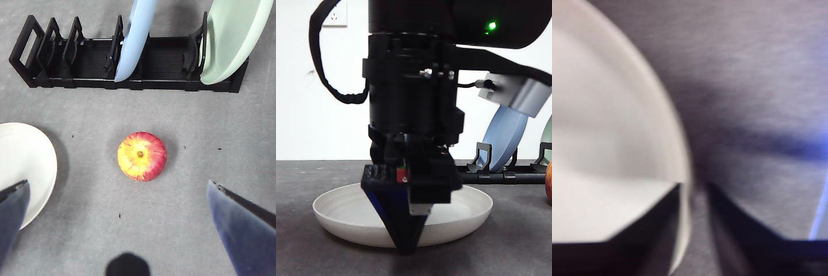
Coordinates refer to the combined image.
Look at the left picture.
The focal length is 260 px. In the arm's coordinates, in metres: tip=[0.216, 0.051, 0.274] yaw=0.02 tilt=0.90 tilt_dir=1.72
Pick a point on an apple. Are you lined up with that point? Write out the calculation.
Apple: at (142, 157)
Where the gripper would land if it went straight down: (153, 249)
Error right in the picture: about -0.005 m
Error up in the picture: about 0.111 m
Picture right, in the arm's axes = (cos(yaw), sin(yaw)) = (cos(0.02), sin(0.02)) = (1.000, 0.020)
Picture up, in the arm's axes = (-sin(yaw), cos(yaw)) = (-0.020, 1.000)
Move = error right * picture right + error up * picture up = -0.005 * (1.000, 0.020) + 0.111 * (-0.020, 1.000) = (-0.007, 0.111) m
Goal = tip + move = (0.216, 0.051) + (-0.007, 0.111) = (0.209, 0.162) m
Length of the move = sqrt((-0.007)^2 + 0.111^2) = 0.111 m
Lined up (within 0.02 m)? 0.111 >= 0.02, so no
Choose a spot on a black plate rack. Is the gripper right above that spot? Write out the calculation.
Black plate rack: at (86, 64)
Where the gripper would land if it went straight down: (153, 249)
Error right in the picture: about -0.116 m
Error up in the picture: about 0.345 m
Picture right, in the arm's axes = (cos(yaw), sin(yaw)) = (cos(0.02), sin(0.02)) = (1.000, 0.020)
Picture up, in the arm's axes = (-sin(yaw), cos(yaw)) = (-0.020, 1.000)
Move = error right * picture right + error up * picture up = -0.116 * (1.000, 0.020) + 0.345 * (-0.020, 1.000) = (-0.123, 0.343) m
Goal = tip + move = (0.216, 0.051) + (-0.123, 0.343) = (0.093, 0.394) m
Length of the move = sqrt((-0.123)^2 + 0.343^2) = 0.364 m
Lined up (within 0.02 m)? 0.364 >= 0.02, so no
